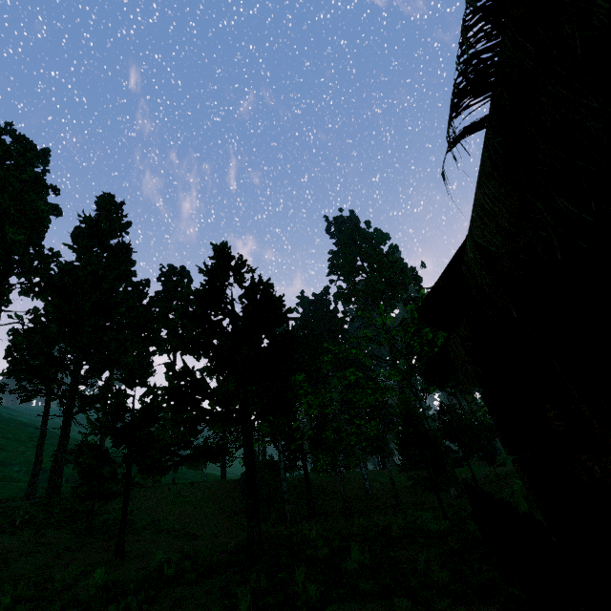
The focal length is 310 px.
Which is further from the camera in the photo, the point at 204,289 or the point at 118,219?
the point at 118,219

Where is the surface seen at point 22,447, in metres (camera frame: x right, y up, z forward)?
(-43.81, -21.94, 47.28)

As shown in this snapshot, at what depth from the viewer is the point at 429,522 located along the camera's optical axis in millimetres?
7953

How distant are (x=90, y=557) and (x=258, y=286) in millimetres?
14892

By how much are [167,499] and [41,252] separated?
24586 mm

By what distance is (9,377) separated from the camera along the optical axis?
25.2 meters

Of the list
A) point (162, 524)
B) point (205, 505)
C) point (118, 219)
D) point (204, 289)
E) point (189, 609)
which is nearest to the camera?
point (189, 609)

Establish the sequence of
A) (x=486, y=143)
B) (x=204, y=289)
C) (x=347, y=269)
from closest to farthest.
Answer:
(x=486, y=143) < (x=204, y=289) < (x=347, y=269)

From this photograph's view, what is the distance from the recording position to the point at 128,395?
55.1 feet

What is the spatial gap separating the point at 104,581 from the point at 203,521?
16.4 meters

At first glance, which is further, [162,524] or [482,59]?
[162,524]

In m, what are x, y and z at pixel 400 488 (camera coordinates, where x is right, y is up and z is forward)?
(7.56, -14.56, 24.33)

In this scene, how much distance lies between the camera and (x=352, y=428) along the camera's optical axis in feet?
80.7

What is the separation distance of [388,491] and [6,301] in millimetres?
48292

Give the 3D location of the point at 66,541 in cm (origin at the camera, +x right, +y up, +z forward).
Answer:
(-1231, -1216, 1573)

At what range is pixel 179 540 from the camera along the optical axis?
677 inches

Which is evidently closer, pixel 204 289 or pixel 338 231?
pixel 204 289

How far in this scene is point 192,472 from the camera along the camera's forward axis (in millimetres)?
63625

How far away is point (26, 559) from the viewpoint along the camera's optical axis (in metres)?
13.4

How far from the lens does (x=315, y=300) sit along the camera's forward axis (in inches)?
2635

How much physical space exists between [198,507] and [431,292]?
25.8 m

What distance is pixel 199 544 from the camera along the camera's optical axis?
49.1 feet

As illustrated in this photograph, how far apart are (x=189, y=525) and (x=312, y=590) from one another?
62.7 ft
